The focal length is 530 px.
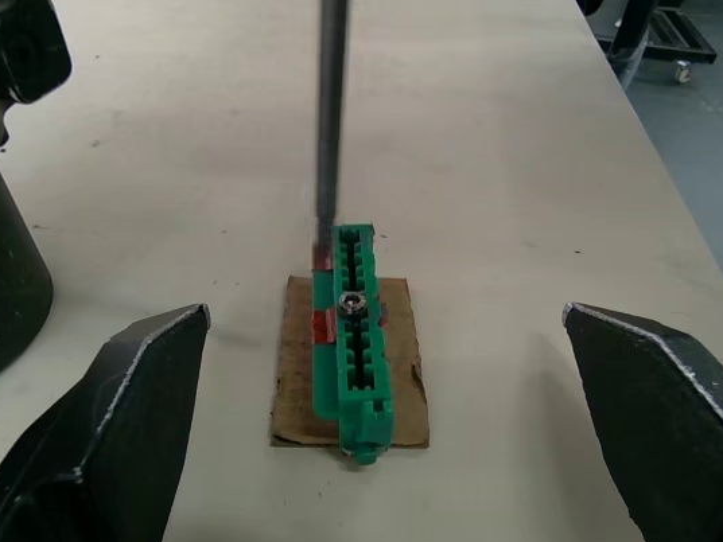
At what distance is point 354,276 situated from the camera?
0.101 m

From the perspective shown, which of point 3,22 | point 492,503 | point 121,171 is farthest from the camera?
point 121,171

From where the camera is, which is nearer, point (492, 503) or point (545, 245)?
point (492, 503)

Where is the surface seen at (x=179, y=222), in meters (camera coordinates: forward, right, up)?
(0.127, -0.043, 0.012)

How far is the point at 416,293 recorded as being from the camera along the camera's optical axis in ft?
0.378

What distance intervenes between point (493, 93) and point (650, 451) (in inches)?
5.53

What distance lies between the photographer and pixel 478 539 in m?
0.080

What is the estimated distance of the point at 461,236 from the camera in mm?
129

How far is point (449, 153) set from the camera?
0.506 ft

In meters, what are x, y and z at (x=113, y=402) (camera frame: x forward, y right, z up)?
(0.062, -0.029, -0.016)

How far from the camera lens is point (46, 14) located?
0.068 metres

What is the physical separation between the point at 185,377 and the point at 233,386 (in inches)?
0.48

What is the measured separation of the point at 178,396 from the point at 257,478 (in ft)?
0.061

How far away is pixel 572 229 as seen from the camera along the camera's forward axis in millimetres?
133

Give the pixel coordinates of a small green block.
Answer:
(357, 350)

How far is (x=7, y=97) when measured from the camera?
0.067 m

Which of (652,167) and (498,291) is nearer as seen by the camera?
(498,291)

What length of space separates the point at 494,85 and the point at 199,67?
10.2 cm
